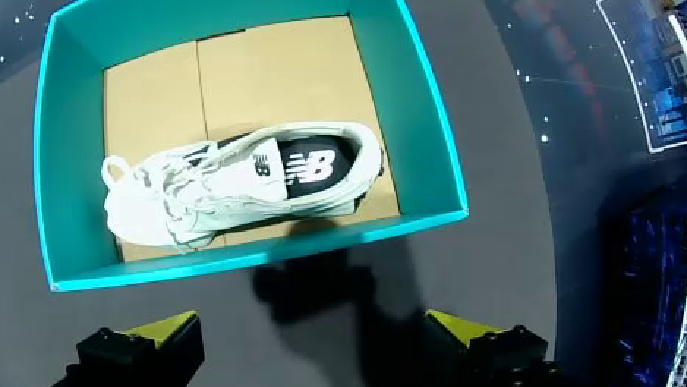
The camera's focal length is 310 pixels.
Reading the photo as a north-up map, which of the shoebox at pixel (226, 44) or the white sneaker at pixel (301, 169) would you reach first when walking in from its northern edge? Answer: the shoebox
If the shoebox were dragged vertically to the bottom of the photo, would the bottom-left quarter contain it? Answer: yes
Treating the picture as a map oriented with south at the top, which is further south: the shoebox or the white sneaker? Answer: the shoebox
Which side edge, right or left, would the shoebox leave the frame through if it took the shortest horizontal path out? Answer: left
